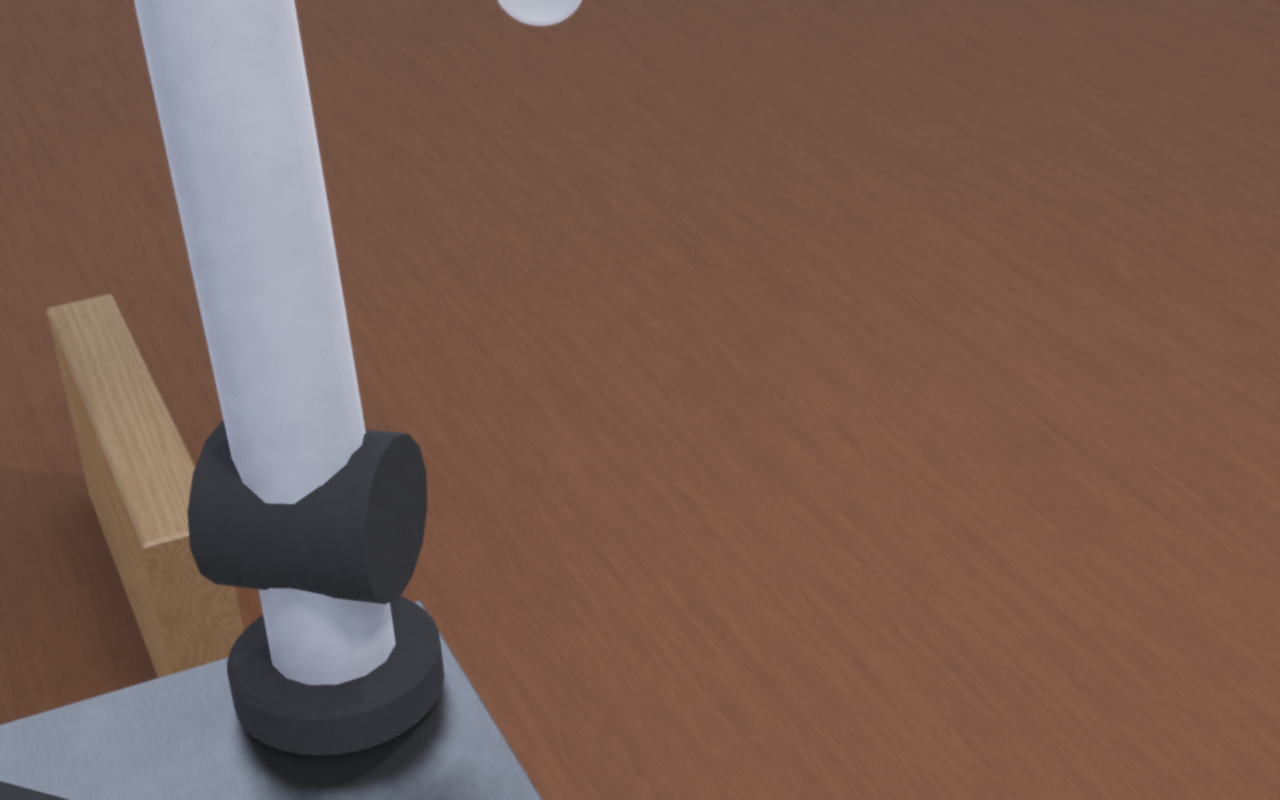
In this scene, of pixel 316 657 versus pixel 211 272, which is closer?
pixel 211 272

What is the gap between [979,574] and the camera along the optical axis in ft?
7.521

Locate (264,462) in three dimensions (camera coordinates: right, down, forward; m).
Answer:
(-0.211, 0.035, 1.053)

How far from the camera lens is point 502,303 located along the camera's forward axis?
9.795 feet

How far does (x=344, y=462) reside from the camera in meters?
1.068

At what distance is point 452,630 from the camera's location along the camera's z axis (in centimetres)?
224.4

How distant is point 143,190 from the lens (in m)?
3.451

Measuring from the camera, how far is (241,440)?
1.054 m

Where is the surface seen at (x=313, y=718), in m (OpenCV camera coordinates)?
(-0.194, 0.189, 1.112)

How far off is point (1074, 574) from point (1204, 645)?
0.623 feet

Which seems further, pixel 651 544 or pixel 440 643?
pixel 651 544

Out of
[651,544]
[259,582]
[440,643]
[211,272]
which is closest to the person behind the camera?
[211,272]

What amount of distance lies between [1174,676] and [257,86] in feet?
4.884

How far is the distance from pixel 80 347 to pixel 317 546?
133.6 centimetres

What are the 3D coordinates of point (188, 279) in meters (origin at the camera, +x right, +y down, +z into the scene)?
(-0.751, -0.200, 3.116)

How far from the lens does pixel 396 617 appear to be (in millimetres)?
1190

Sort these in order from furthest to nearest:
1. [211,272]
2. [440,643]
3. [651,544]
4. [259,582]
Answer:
[651,544] → [440,643] → [259,582] → [211,272]

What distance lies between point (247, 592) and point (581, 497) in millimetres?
452

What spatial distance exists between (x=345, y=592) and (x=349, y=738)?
0.323 feet

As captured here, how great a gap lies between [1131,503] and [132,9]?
288.6 centimetres

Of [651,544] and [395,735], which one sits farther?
[651,544]

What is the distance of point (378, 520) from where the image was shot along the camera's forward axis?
107.4cm

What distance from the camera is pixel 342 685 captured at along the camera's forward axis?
1.132 metres
